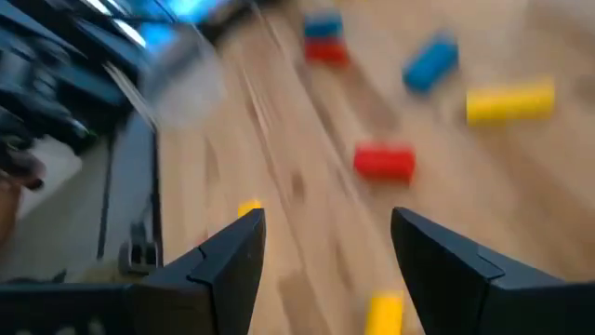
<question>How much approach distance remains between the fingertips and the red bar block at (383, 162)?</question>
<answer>20.2 cm</answer>
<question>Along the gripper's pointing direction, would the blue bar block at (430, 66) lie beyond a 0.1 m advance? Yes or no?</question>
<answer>Yes</answer>
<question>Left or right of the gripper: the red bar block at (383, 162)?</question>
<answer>Right</answer>
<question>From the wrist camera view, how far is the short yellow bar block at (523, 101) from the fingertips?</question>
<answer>27.6 cm</answer>
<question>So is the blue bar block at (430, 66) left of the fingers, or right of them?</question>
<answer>Right</answer>
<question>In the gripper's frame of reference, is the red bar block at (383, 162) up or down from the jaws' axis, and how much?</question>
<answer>Down 4.9 cm</answer>
